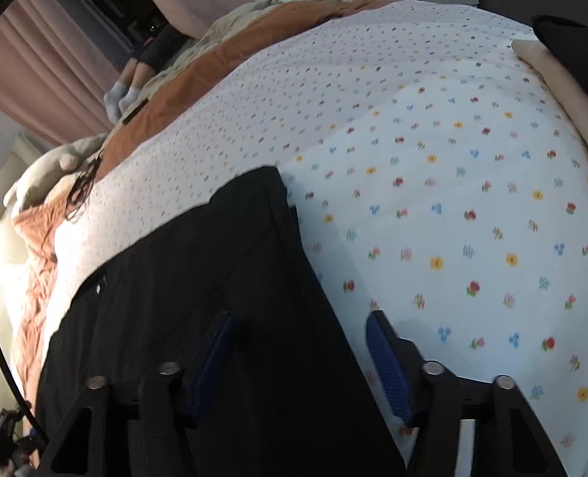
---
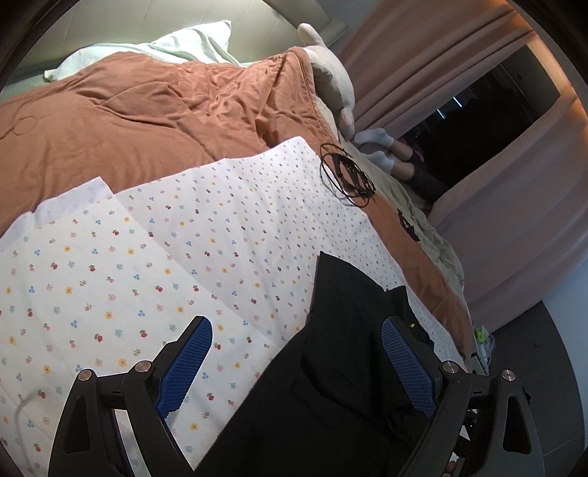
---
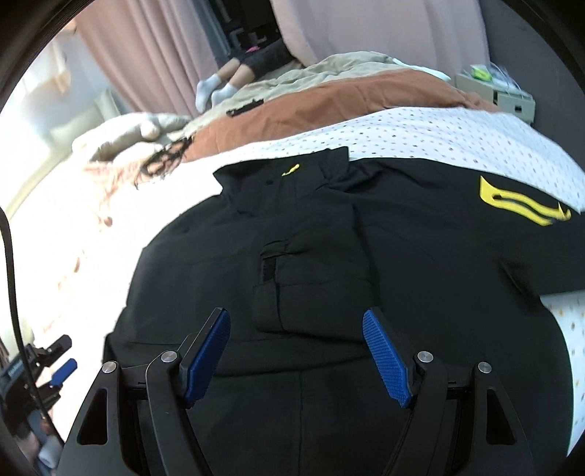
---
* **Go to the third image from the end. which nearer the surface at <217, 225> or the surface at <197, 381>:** The surface at <197, 381>
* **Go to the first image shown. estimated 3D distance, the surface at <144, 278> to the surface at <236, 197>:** 12.0cm
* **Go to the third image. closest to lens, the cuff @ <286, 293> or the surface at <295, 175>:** The cuff @ <286, 293>
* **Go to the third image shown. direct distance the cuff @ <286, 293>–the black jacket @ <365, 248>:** 8.8cm
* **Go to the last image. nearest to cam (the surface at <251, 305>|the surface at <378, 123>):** The surface at <251, 305>
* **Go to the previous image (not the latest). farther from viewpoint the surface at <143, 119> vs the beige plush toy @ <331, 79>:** The beige plush toy @ <331, 79>
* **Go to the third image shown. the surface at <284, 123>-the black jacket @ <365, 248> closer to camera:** The black jacket @ <365, 248>
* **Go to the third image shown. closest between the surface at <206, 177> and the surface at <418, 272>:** The surface at <418, 272>
